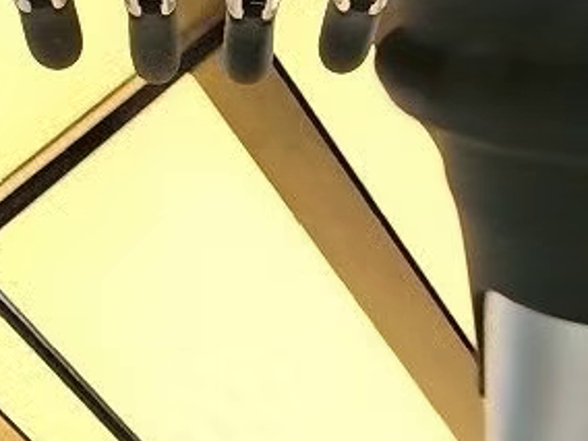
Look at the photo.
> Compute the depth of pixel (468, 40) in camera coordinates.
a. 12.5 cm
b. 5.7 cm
b. 5.7 cm
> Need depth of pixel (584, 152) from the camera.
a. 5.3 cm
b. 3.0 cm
a. 5.3 cm
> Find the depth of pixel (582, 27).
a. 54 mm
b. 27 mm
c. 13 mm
a. 54 mm
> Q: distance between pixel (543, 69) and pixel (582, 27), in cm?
0.4 cm
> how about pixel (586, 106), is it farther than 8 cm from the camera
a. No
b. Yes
a. No
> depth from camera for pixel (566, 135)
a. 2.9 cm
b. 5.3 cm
b. 5.3 cm
